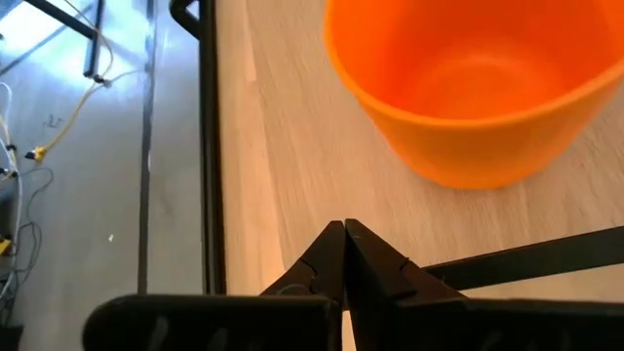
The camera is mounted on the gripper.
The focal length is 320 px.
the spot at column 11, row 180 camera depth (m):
2.47
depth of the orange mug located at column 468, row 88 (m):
0.15
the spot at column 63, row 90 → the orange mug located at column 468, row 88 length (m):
3.26
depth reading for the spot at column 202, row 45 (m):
0.49
